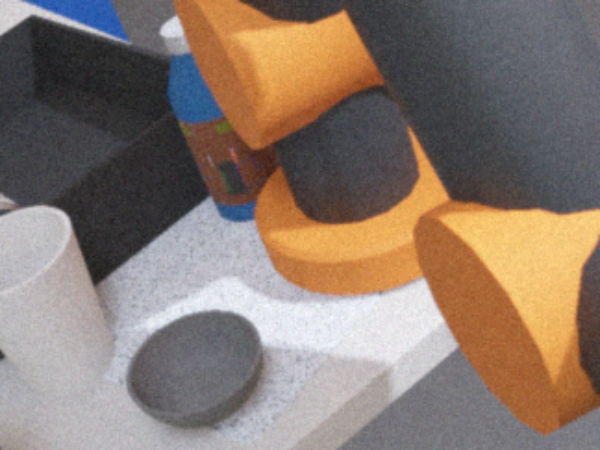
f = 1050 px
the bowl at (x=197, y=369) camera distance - 621 mm
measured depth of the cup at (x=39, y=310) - 589 mm
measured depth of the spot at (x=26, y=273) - 656 mm
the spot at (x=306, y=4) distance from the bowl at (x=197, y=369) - 224 mm
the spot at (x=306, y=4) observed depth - 534 mm
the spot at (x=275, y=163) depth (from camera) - 721 mm
